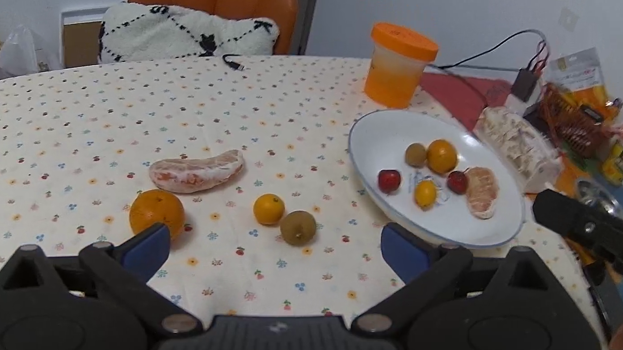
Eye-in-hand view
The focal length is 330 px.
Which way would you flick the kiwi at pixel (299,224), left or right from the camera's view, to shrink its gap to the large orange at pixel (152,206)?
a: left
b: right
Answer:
a: left
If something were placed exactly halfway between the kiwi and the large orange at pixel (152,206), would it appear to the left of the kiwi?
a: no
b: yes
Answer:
b: yes
